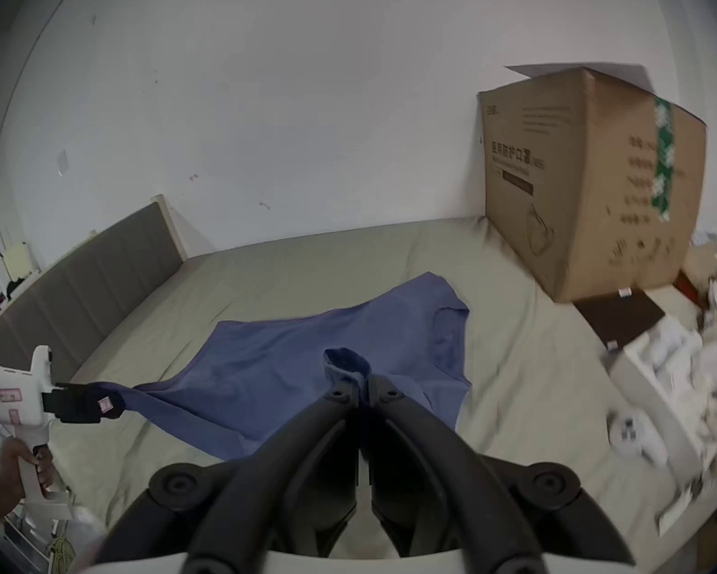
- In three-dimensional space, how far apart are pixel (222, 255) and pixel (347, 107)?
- approximately 85.1cm
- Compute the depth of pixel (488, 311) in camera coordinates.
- approximately 51.2cm
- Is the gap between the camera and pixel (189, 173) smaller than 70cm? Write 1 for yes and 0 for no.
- 0
